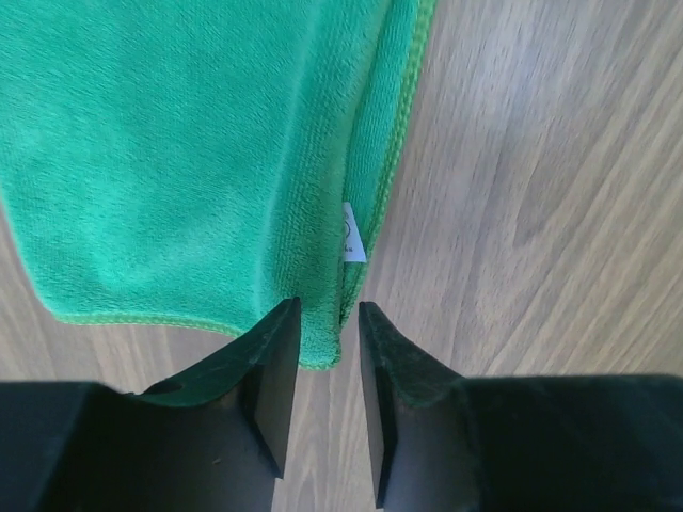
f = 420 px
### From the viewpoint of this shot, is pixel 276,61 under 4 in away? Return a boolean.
false

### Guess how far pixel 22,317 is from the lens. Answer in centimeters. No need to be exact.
The depth of pixel 22,317 is 21 cm.

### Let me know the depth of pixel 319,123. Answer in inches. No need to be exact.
Pixel 319,123 appears at a camera distance of 5 in.

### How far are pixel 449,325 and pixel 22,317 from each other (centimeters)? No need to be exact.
The estimated distance from pixel 22,317 to pixel 449,325 is 21 cm.

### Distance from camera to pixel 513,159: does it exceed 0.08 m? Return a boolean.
true

